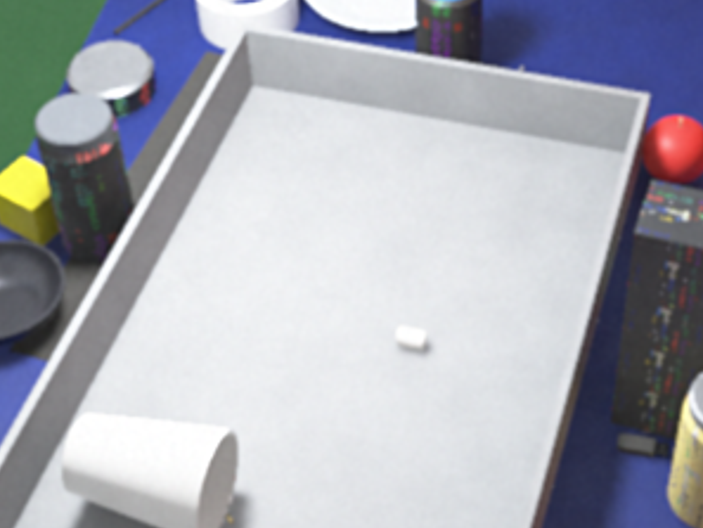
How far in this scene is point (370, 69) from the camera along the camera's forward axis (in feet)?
4.859

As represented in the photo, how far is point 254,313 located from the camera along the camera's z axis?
1344 millimetres

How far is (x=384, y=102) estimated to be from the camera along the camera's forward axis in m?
1.507

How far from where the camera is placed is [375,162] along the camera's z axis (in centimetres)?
146.5

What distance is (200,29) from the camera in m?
1.616

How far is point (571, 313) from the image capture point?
1.326 meters

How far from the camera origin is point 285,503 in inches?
47.64

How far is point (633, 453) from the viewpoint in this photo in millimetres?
1225

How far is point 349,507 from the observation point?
3.950 feet
